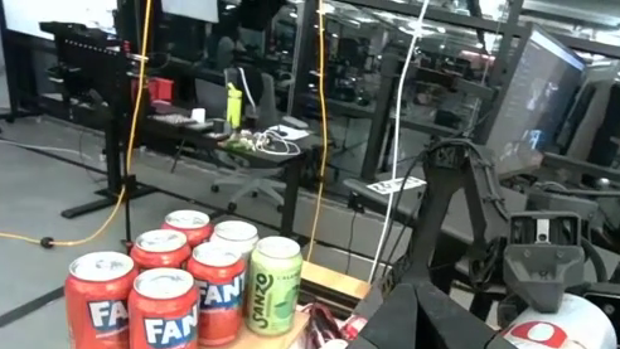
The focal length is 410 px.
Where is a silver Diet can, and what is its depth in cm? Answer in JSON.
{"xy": [567, 338], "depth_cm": 24.7}
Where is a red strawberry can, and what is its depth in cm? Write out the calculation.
Position in the image: (214, 267)
Endpoints: (216, 243), (216, 347)
Size in pixels = 347 - 243 = 104 px
Physical size: about 12.7 cm
Depth = focal length * physical size / size in pixels = 410 * 12.7 / 104 = 50.1 cm
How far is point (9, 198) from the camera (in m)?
2.561
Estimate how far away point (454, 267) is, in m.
1.087
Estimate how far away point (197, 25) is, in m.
3.067
